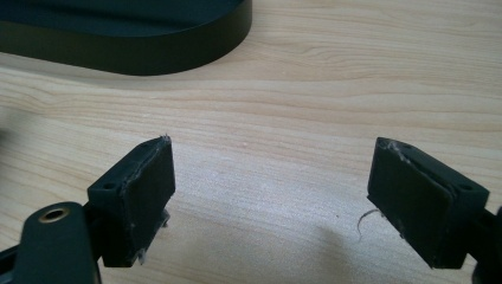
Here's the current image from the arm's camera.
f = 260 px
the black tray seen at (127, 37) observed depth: 0.155m
